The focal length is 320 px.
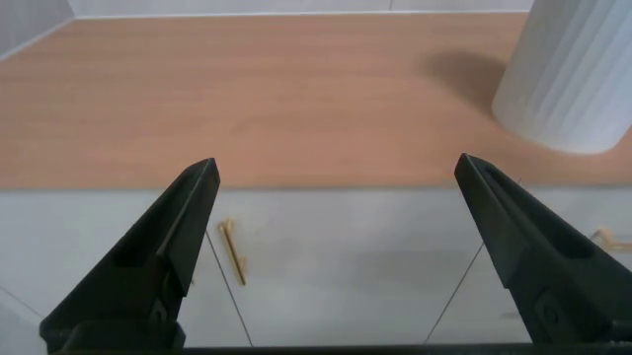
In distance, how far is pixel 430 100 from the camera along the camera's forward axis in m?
0.466

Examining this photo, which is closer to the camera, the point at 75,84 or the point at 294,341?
the point at 75,84

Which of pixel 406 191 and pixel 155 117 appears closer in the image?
pixel 406 191

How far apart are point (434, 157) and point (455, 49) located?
0.338 m

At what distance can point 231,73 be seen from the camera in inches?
21.35

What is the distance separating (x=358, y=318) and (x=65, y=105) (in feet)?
2.147

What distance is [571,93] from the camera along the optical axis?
0.318m

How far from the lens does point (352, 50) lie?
1.976 feet

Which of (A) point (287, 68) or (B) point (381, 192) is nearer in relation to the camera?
(B) point (381, 192)

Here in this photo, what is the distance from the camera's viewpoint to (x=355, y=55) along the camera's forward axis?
583 mm

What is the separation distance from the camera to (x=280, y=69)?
1.803ft

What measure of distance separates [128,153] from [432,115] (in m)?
0.398

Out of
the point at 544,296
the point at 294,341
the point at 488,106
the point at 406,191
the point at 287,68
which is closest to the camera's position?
the point at 544,296

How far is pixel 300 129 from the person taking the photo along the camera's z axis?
41.9cm

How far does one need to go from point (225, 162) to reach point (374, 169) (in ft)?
0.569

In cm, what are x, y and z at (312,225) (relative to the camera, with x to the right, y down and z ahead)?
(-0.2, 5.7, 40.7)

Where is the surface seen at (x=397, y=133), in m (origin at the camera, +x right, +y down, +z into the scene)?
(0.106, -0.060, 0.409)

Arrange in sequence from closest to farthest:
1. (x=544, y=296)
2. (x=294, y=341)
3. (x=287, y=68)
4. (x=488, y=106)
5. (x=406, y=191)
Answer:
(x=544, y=296) < (x=406, y=191) < (x=488, y=106) < (x=287, y=68) < (x=294, y=341)

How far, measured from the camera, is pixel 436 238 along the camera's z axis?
434 mm

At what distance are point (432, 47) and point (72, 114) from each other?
2.028 ft

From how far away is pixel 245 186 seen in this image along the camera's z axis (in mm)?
348

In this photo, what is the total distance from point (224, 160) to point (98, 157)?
16.2 centimetres

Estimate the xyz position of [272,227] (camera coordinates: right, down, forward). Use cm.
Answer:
(-5.4, 6.0, 41.0)
